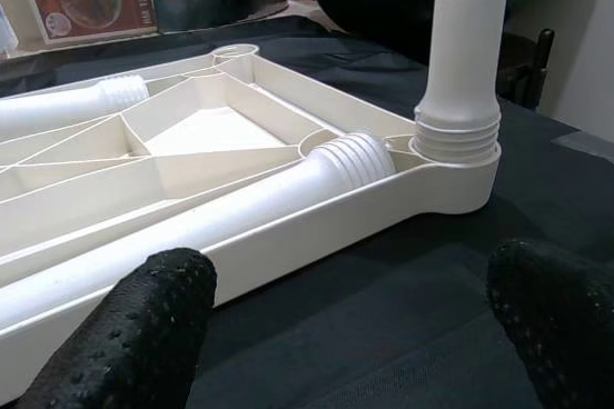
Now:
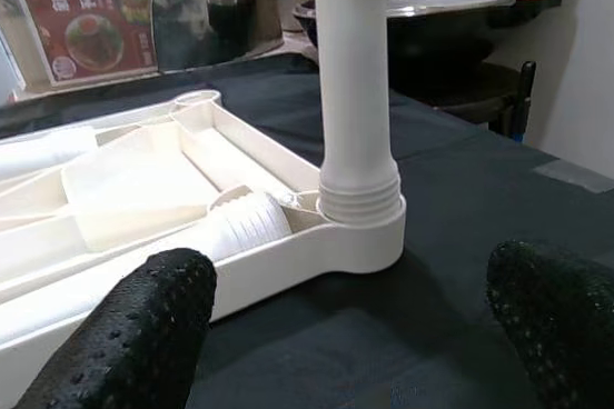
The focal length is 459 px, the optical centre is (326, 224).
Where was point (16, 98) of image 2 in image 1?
[8, 55]
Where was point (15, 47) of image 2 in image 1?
[2, 0]
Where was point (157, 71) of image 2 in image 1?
[156, 31]
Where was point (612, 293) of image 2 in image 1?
on the gripper
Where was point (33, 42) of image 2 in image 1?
out of view
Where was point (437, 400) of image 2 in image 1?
hidden
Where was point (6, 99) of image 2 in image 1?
out of view
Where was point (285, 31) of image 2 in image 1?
out of view
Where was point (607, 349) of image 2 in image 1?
on the gripper
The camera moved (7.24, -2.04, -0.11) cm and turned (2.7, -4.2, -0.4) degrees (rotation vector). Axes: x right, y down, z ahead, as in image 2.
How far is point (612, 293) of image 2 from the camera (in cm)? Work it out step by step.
Match in image 1: it moves with the camera, so can't triangulate
Depth by eye ≈ 7.0 cm
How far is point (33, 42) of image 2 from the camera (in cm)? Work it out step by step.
Match in image 1: out of view, so can't triangulate
Depth by eye ≈ 73.5 cm
